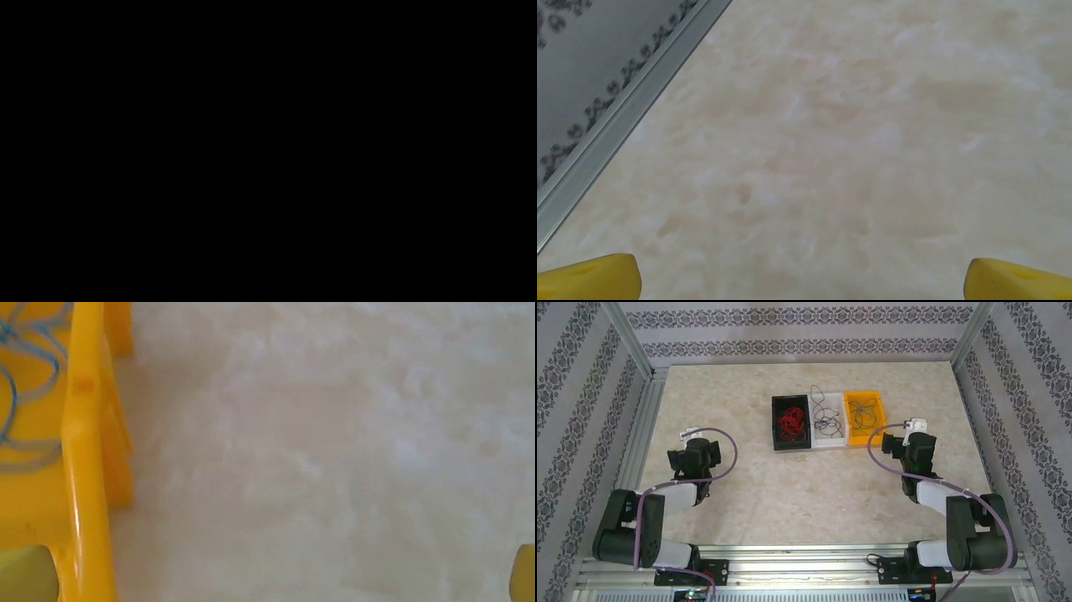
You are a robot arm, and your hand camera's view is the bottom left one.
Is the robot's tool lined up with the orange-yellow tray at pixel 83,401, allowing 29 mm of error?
no

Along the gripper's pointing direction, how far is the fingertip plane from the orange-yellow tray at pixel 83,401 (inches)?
approximately 2.1 in

